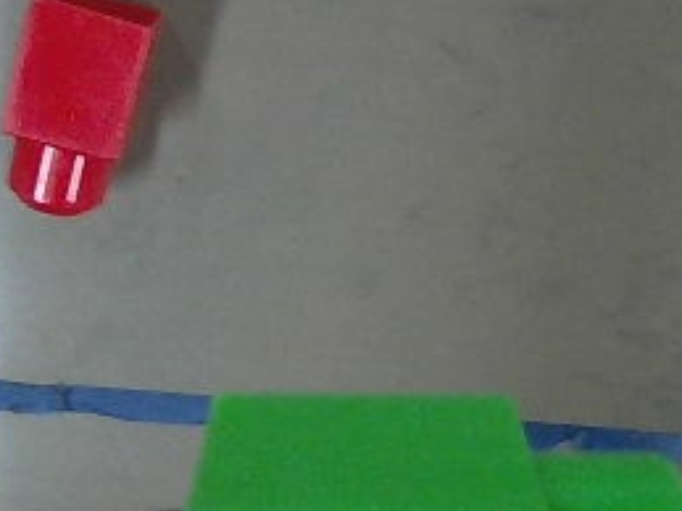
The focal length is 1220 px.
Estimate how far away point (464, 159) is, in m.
0.35
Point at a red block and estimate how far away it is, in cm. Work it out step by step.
Location: (82, 48)
Opposite edges: (14, 87), (134, 119)
Size in pixels = sqrt((134 - 14)**2 + (119 - 87)**2) = 124 px
Physical size ~ 3.1 cm
Depth = focal length * physical size / size in pixels = 1220 * 3.1 / 124 = 30.5 cm
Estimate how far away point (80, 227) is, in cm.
35.2
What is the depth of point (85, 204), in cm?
32.5
